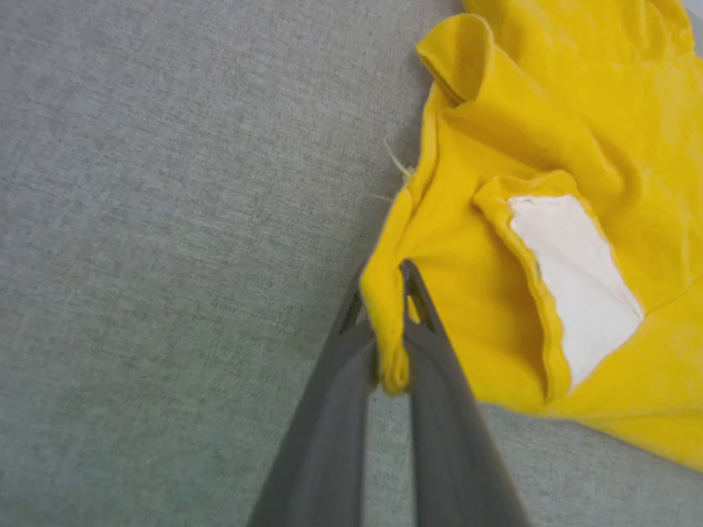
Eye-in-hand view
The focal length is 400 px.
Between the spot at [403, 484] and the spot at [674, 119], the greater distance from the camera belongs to the spot at [674, 119].
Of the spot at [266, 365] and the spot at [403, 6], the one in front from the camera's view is the spot at [266, 365].
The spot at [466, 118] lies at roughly 14.3 cm from the camera.
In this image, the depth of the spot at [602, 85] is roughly 18.7 cm.
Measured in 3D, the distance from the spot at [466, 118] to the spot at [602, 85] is 10.1 cm.
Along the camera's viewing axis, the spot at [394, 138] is 14.8 cm out.
